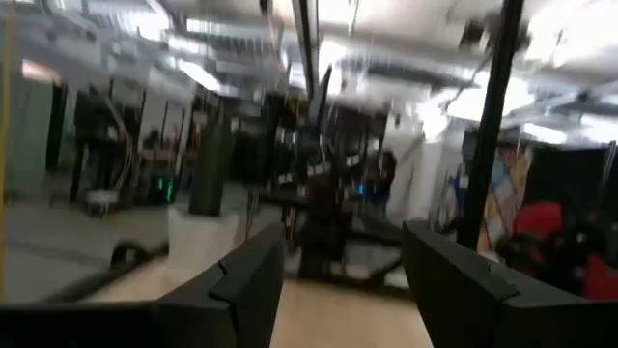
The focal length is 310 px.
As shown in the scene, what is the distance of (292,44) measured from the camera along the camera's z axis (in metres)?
4.645

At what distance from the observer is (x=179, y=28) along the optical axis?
4668 millimetres

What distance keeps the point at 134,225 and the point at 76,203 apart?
3.221 feet

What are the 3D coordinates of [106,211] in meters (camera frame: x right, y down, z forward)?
(-2.619, 0.433, 3.963)

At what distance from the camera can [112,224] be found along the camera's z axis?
3.624 meters

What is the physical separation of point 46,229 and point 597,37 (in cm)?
617.0

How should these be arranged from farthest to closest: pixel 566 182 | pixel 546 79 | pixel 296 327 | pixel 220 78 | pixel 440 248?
1. pixel 220 78
2. pixel 546 79
3. pixel 566 182
4. pixel 296 327
5. pixel 440 248

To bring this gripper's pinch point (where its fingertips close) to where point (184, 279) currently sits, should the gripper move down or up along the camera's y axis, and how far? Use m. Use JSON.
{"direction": "down", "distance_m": 0.182}

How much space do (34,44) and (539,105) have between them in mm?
7079

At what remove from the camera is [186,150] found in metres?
5.295

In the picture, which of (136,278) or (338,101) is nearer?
(136,278)

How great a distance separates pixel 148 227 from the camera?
3.748 m

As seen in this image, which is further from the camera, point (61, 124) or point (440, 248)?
point (61, 124)

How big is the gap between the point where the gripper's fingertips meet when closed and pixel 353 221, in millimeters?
1270

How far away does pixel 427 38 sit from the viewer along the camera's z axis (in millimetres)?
4052

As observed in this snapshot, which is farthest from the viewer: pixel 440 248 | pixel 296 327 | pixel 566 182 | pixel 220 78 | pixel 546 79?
pixel 220 78

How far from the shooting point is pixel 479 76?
4426mm

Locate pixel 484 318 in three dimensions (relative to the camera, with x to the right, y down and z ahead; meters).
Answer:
(0.035, 0.028, 0.062)

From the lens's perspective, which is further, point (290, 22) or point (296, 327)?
point (290, 22)

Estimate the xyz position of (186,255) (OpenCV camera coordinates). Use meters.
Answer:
(-0.244, 0.153, 0.609)

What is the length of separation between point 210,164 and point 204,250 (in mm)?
169

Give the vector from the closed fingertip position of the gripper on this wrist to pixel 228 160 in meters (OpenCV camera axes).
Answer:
(-0.188, -0.054, 0.560)

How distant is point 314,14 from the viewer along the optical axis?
2.659m

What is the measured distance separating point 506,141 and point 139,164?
541.1cm

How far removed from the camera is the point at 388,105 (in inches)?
198.08

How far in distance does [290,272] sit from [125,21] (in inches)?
212.50

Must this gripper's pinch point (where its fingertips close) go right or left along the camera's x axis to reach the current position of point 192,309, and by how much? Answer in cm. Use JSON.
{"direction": "left", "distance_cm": 2.7}
